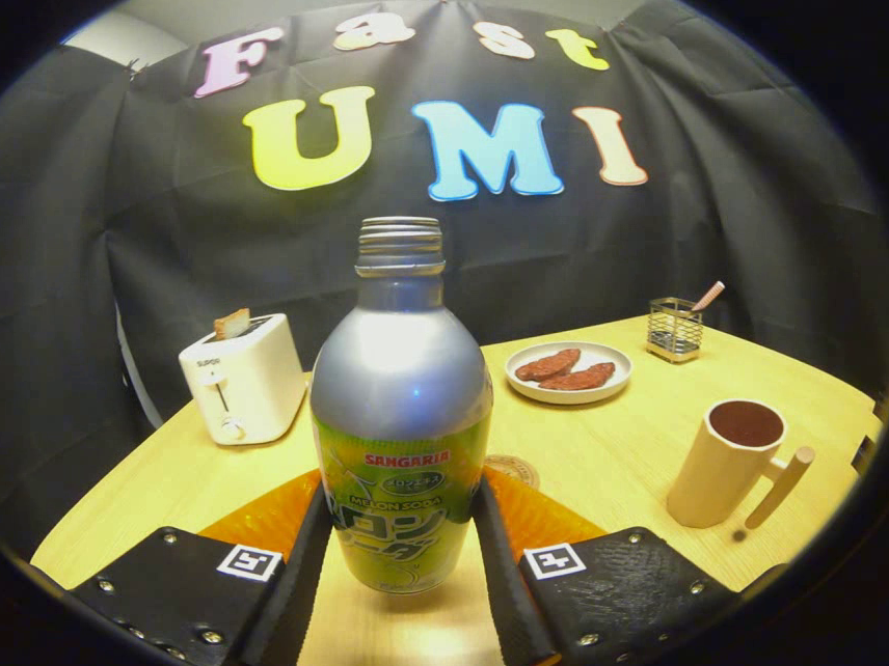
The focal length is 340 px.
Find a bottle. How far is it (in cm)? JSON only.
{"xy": [402, 384], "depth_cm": 9.0}
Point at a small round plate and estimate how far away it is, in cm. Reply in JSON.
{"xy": [596, 353], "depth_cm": 52.7}
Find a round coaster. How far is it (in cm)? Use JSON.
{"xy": [504, 462], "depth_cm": 31.7}
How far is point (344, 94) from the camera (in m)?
0.597
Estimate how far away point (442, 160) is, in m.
0.665
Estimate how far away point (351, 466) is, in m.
0.096
